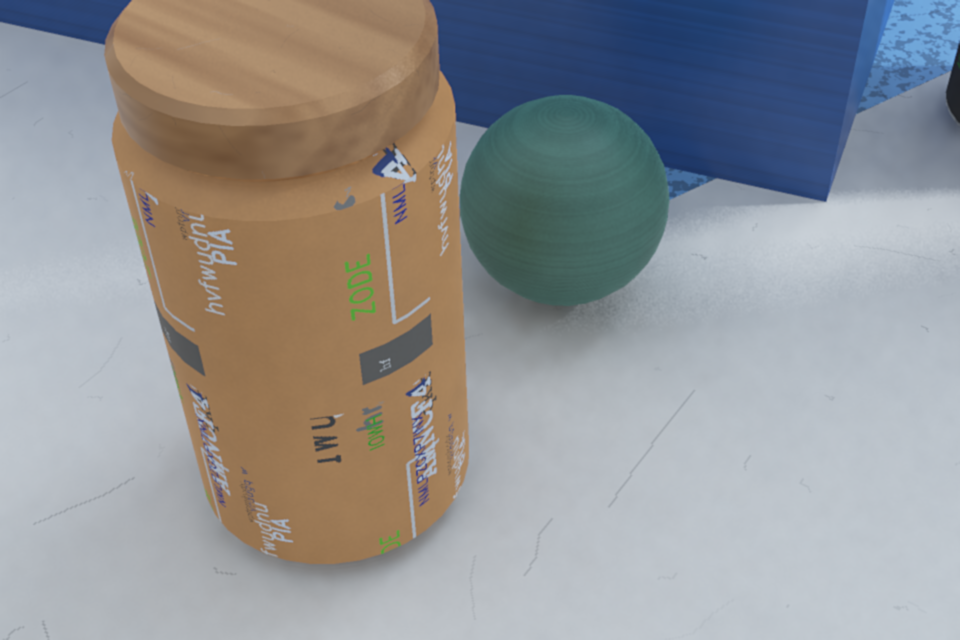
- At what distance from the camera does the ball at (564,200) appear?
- 12.6 inches.
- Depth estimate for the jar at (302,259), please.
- 8.9 inches.
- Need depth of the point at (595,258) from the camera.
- 12.8 inches.
